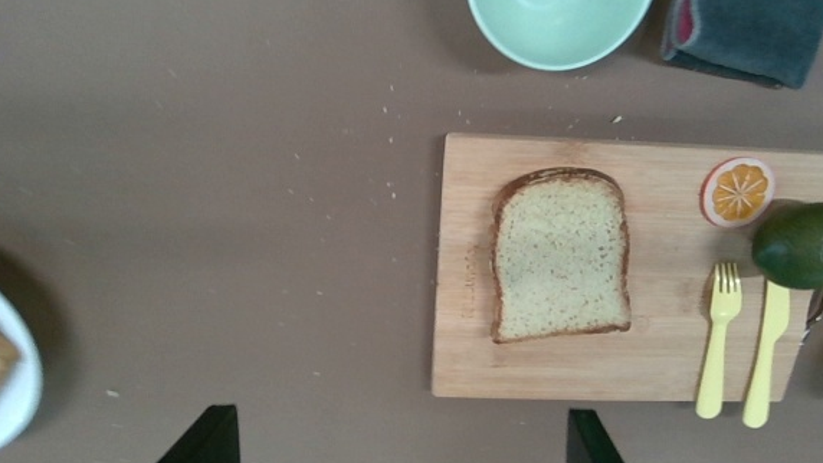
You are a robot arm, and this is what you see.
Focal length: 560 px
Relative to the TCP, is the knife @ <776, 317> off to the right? Yes
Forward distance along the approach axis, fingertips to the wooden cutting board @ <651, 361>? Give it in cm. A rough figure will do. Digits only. 32
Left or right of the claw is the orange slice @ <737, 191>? right
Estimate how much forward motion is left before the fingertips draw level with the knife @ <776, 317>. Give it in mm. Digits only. 307
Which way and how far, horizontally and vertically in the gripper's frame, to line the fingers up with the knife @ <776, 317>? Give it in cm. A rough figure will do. 30 to the right; 6 down
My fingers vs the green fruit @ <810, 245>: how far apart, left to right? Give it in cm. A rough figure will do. 28 to the right
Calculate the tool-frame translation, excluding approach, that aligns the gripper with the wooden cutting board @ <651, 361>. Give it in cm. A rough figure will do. 20 to the right; 11 down
